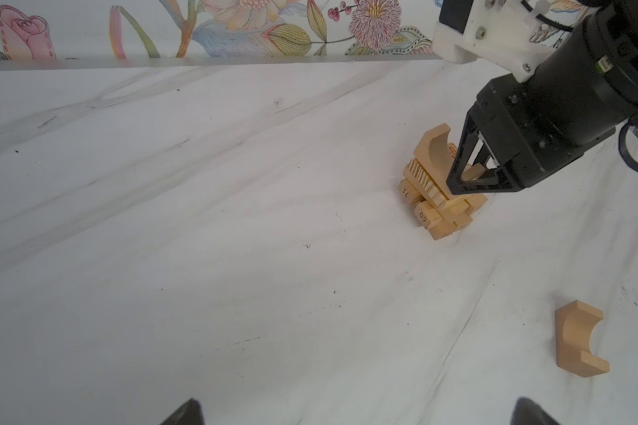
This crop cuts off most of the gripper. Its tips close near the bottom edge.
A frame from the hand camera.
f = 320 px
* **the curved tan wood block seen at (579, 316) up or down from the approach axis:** down
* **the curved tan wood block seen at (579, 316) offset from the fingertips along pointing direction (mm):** 185
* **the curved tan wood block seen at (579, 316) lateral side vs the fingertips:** right
